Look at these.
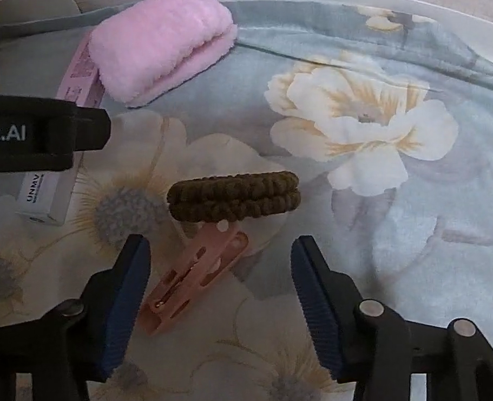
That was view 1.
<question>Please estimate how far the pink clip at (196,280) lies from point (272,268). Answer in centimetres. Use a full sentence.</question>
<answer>As the crow flies, the pink clip at (196,280) to point (272,268) is 3.1 centimetres.</answer>
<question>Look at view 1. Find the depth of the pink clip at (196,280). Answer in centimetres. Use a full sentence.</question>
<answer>In camera coordinates, the pink clip at (196,280) has a depth of 11.3 centimetres.</answer>
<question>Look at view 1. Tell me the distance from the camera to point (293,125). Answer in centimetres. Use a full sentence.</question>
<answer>Measured from the camera, point (293,125) is 15.4 centimetres away.</answer>
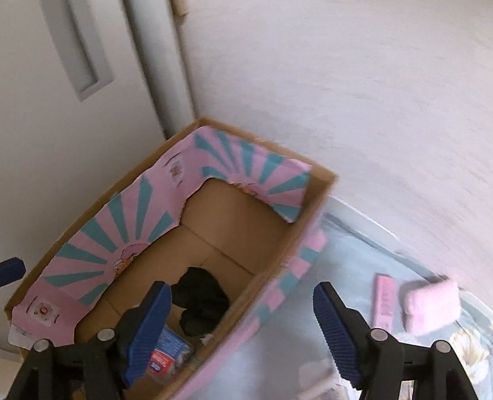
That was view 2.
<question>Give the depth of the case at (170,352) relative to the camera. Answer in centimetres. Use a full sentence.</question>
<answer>The image puts the case at (170,352) at a depth of 18.0 centimetres.</answer>
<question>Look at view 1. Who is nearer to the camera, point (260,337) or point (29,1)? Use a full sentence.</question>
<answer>Looking at point (260,337) and point (29,1), what sits nearer the lens is point (260,337).</answer>
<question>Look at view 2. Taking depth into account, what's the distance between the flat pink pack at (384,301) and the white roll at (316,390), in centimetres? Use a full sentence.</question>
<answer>The direct distance between the flat pink pack at (384,301) and the white roll at (316,390) works out to 11.6 centimetres.</answer>
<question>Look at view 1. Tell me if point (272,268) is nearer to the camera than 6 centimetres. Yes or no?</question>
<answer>no</answer>
